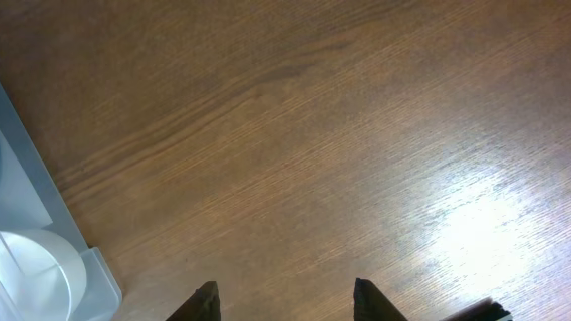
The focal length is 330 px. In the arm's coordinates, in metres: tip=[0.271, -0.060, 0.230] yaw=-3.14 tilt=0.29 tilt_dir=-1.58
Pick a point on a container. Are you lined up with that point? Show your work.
Container: at (42, 294)
Where the gripper would land: (279, 181)
Offset right in the picture ≈ -0.227 m
Offset up in the picture ≈ -0.107 m
Picture right, in the arm's axes = (cos(yaw), sin(yaw)) = (cos(-3.14), sin(-3.14)) = (-1.000, -0.002)
Picture up, in the arm's axes = (-sin(yaw), cos(yaw)) = (0.002, -1.000)
Move = offset right × picture right + offset up × picture up = -0.227 × (-1.000, -0.002) + (-0.107) × (0.002, -1.000) = (0.227, 0.107) m
New position = tip + move = (0.271, -0.060) + (0.227, 0.107) = (0.498, 0.047) m
Length of the move = √(0.227² + 0.107²) = 0.251 m
Lined up (within 0.02 m)? 0.251 ≥ 0.02, so no
